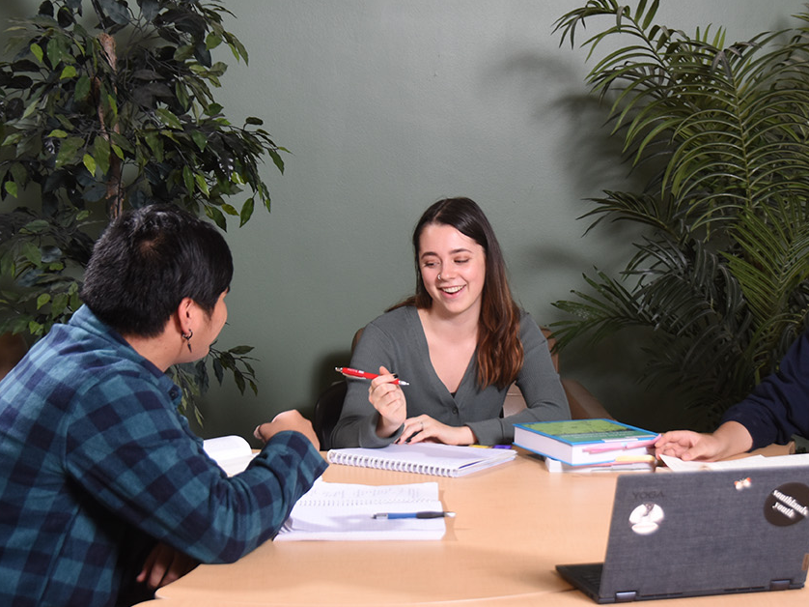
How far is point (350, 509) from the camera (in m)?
1.61
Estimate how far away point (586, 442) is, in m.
2.06
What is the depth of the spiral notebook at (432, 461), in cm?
204.1
